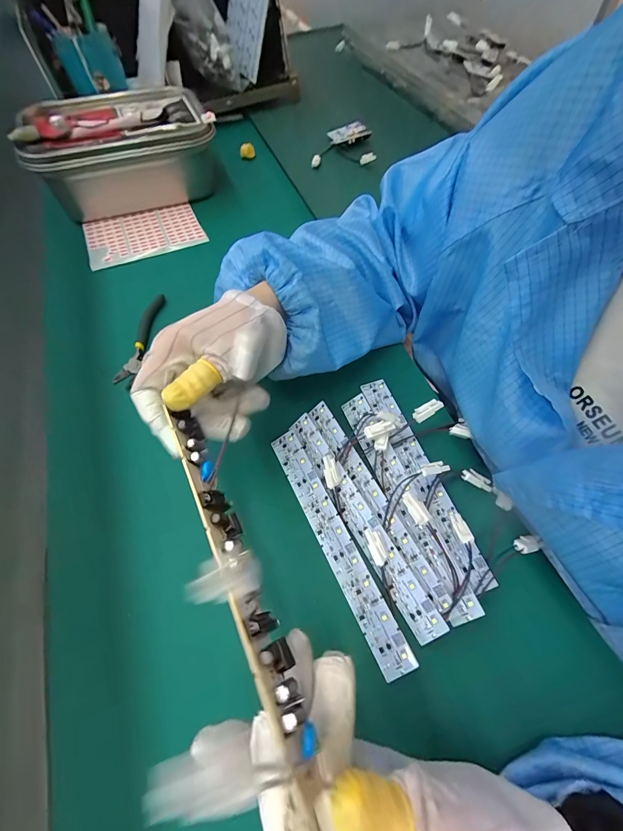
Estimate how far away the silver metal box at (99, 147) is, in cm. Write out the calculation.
Opposite edges: (15, 155), (215, 130)
True span ≈ 28.4 cm
Span in the image = √((215 - 15)² + (155 - 130)²) = 202 px
Focal length ≈ 350 px
Depth = focal length × true span / span in the image = 350 × 28.4 / 202 = 49.2 cm
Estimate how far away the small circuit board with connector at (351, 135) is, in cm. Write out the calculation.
Opposite edges: (331, 145), (370, 130)
True span ≈ 6.8 cm
Span in the image = √((370 - 331)² + (145 - 130)²) = 42 px
Depth = focal length × true span / span in the image = 350 × 6.8 / 42 = 56.7 cm
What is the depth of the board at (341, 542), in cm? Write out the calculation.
Opposite edges: (283, 434), (403, 675)
True span ≈ 20.8 cm
Span in the image = √((403 - 283)² + (675 - 434)²) = 269 px
Depth = focal length × true span / span in the image = 350 × 20.8 / 269 = 27.1 cm
